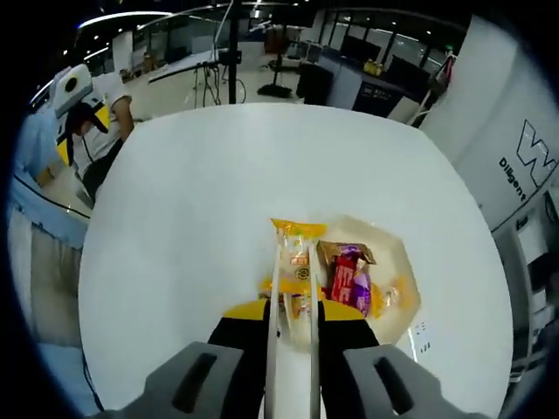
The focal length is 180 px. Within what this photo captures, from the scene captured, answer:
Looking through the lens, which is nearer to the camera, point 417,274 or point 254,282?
point 254,282

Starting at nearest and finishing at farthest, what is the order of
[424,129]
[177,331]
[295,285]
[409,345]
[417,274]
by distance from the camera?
[295,285], [177,331], [409,345], [417,274], [424,129]

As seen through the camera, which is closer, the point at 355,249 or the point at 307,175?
the point at 355,249

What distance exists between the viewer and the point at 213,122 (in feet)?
1.323

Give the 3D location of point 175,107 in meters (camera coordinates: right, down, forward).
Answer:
(-1.630, -1.563, 1.864)

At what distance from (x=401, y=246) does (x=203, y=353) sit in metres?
0.289

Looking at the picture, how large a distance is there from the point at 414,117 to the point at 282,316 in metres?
2.614

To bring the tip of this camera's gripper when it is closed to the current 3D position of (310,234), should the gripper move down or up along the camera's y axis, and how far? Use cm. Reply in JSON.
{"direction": "up", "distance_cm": 4.2}

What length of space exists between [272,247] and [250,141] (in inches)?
9.78

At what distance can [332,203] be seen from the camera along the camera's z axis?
0.315 m

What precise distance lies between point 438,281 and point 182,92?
358.6cm

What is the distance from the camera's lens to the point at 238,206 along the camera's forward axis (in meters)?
0.283

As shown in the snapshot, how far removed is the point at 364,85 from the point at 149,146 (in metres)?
2.018

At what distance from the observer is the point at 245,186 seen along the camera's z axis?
30.7 centimetres

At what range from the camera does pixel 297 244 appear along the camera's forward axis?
15.3 cm

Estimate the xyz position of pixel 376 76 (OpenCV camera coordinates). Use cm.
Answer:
(93.2, -155.9, 140.5)

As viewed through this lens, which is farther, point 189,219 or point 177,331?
point 189,219

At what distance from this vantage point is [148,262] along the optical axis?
0.685 ft

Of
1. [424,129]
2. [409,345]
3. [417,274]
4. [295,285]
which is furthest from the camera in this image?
[424,129]

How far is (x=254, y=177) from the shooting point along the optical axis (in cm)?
31.9

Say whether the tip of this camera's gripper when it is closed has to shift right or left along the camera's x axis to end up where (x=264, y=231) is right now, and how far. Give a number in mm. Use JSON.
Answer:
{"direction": "left", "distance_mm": 50}

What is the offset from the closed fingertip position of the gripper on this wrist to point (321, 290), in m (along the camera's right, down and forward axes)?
(0.029, 0.037, 0.095)

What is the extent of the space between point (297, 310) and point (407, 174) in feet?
1.440

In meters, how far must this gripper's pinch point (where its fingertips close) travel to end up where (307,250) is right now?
0.037

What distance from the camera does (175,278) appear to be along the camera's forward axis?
0.682 feet

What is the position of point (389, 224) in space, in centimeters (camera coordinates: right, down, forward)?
(18.4, 1.2, 31.2)

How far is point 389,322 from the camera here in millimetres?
207
